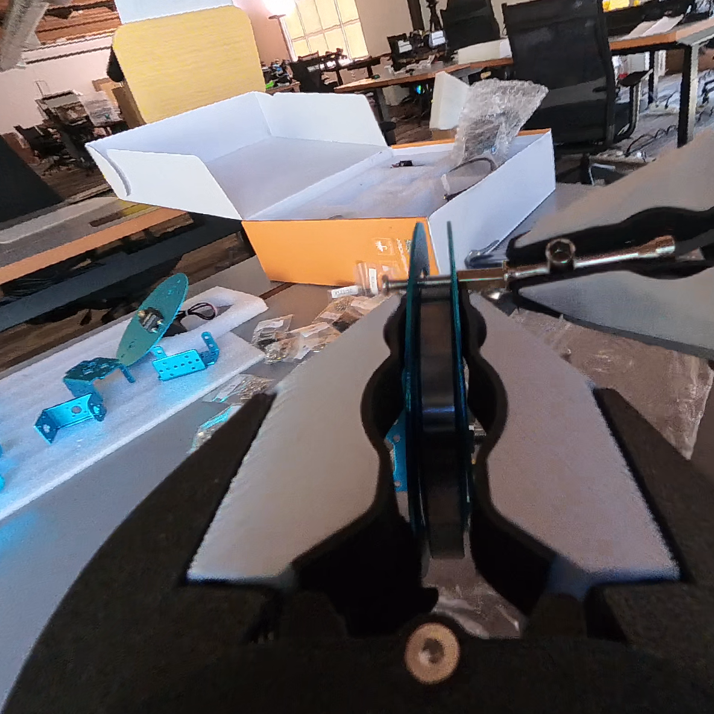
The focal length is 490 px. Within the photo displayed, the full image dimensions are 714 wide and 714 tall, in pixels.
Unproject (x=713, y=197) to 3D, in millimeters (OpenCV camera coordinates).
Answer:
(95, -43, 112)

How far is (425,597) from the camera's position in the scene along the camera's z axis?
0.759 feet

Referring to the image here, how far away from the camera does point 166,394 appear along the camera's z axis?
1.646 feet

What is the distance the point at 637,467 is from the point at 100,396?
1.731 feet

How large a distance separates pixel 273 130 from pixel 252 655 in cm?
105.0

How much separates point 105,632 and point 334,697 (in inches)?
1.18

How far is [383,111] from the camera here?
4.214 m

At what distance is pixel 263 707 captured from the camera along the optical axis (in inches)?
2.01

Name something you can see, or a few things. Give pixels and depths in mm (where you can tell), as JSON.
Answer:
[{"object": "blue disc assembly", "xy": [440, 386], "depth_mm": 113}, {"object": "white foam sheet", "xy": [42, 478], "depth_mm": 447}, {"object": "open white-and-orange cardboard box", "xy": [337, 198]}, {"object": "bubble-wrap bag", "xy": [493, 117], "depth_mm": 623}, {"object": "chrome socket wrench", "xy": [600, 258], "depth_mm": 121}, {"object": "brass standoff", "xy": [477, 275], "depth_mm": 135}]

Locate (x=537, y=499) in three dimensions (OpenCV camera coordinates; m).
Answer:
(0.028, 0.021, 0.070)

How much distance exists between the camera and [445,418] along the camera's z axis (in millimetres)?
111

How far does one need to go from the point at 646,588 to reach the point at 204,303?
0.606m

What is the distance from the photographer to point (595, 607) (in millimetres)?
58

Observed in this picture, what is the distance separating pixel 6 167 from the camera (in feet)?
6.942

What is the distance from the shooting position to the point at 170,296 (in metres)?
0.583
